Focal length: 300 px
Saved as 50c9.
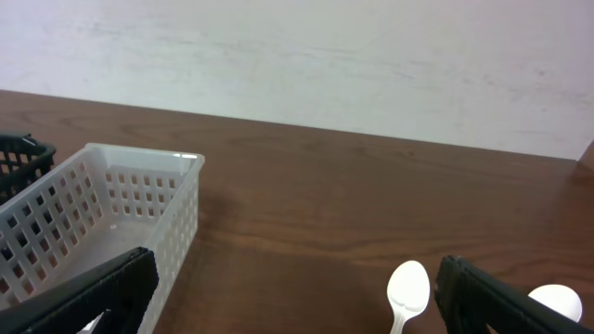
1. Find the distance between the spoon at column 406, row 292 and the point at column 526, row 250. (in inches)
About 7.8 inches
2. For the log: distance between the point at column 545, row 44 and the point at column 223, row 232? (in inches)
About 23.6 inches
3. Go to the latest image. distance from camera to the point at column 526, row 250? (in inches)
About 14.4 inches
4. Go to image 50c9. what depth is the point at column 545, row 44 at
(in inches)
About 19.8 inches
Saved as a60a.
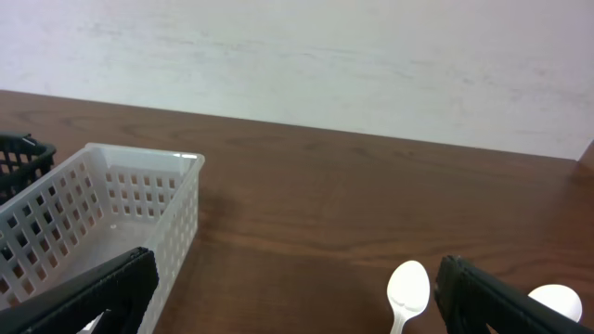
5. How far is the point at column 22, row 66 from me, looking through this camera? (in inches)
About 23.1 inches
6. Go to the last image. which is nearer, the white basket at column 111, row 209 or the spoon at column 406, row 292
The spoon
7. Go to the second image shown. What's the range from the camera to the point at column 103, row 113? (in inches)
About 22.6 inches
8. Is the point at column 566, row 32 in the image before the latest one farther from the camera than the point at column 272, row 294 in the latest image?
Yes
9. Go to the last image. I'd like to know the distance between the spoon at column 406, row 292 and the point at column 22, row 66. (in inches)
About 30.6 inches
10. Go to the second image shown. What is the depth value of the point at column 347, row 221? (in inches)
About 15.0 inches
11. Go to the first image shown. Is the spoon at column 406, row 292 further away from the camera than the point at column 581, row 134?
No
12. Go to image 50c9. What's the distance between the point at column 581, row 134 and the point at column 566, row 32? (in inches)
About 8.3 inches
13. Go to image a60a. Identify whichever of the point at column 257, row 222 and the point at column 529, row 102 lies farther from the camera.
The point at column 529, row 102
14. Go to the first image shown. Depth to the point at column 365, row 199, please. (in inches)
About 16.8 inches
